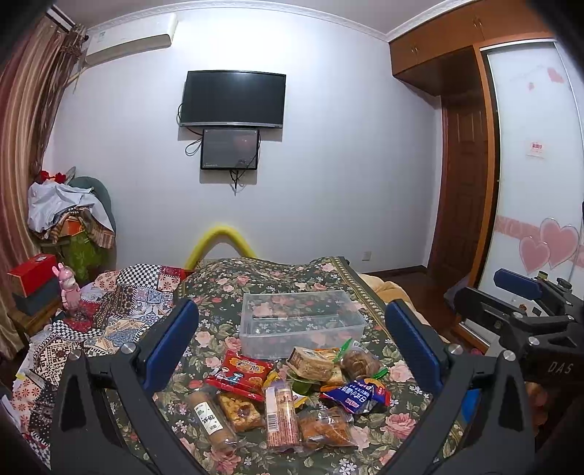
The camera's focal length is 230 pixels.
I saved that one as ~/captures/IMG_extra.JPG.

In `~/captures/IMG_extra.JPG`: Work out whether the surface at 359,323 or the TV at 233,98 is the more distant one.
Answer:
the TV at 233,98
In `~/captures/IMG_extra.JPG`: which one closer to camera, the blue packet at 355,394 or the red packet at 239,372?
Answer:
the blue packet
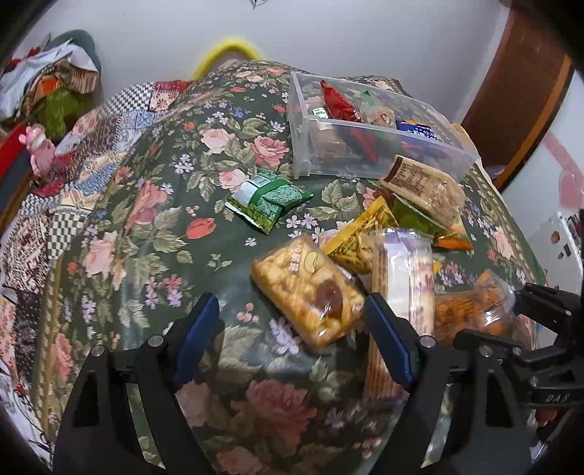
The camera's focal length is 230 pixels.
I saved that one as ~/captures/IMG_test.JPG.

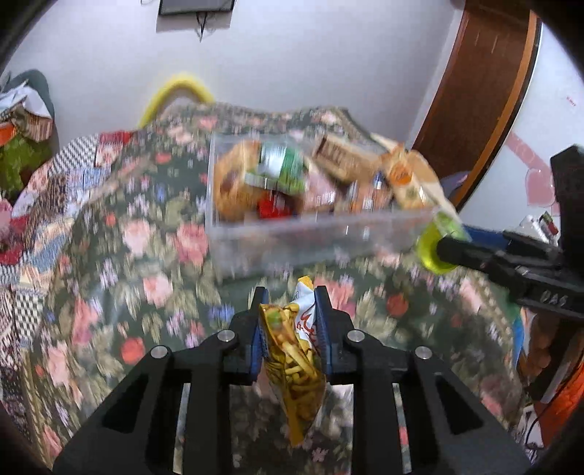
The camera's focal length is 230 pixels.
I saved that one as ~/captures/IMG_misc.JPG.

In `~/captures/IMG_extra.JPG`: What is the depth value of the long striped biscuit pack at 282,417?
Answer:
0.24 meters
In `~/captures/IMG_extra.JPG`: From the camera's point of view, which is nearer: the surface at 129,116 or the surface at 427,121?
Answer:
the surface at 129,116
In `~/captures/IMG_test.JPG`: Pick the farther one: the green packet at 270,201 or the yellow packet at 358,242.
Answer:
the green packet
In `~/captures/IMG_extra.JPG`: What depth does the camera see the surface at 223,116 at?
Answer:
1.31 meters
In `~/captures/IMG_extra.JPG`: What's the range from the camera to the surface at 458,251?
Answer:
1.76 meters
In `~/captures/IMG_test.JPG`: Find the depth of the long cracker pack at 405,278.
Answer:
0.13 meters
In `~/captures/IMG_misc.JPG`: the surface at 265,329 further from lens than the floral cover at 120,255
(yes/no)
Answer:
no
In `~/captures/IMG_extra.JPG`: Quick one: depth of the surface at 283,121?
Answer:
1.50 meters
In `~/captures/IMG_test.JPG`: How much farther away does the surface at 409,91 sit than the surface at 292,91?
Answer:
1.12 meters
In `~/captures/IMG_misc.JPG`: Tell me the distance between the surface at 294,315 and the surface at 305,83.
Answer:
1.56 meters
